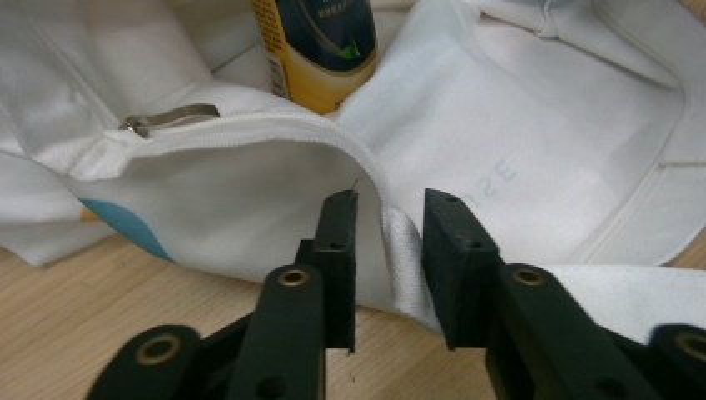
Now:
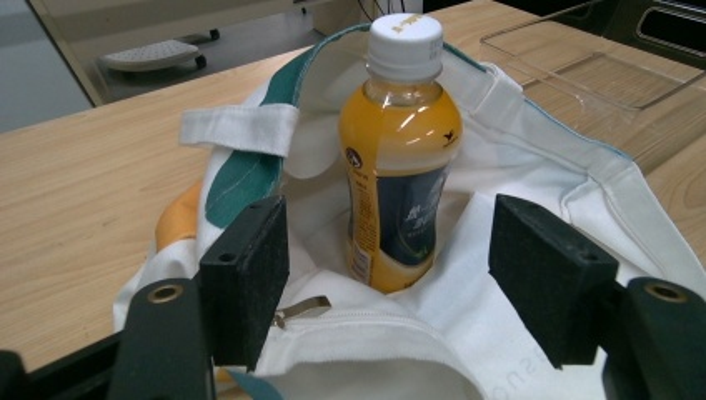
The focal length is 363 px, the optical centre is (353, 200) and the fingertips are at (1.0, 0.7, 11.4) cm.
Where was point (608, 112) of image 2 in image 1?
out of view
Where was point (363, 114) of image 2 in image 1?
out of view
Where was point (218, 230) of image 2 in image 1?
out of view
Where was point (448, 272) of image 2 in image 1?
[382, 72]
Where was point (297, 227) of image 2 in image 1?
[209, 51]
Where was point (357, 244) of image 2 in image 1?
[265, 47]
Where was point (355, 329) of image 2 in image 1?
[229, 124]
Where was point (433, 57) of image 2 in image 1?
out of view
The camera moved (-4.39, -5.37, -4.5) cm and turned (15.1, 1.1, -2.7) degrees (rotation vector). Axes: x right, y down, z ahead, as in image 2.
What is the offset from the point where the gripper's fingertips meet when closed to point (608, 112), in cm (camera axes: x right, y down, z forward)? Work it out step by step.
Same point in image 1: out of view, so can't triangulate
Depth ≈ 27.3 cm
Right of the camera ≈ 19.4 cm
Down from the camera ≈ -6.7 cm
From the fingertips = (right, down, depth) - fingertips = (19.4, -6.7, 27.3) - (1.0, 0.7, 11.4) = (18.4, -7.4, 15.9) cm
Between the fingers? no
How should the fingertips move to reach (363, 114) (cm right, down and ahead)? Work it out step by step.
Same point in image 1: out of view, so can't triangulate
Depth ≈ 16.0 cm
Right of the camera = (x - centre x) * depth / focal length = (363 - 353) * 16.0 / 363 = 0.4 cm
Down from the camera = (y - centre y) * depth / focal length = (114 - 200) * 16.0 / 363 = -3.8 cm
From the fingertips = (right, down, depth) - fingertips = (0.4, -3.8, 16.0) - (1.0, 0.7, 11.4) = (-0.6, -4.5, 4.6) cm
Between the fingers? no
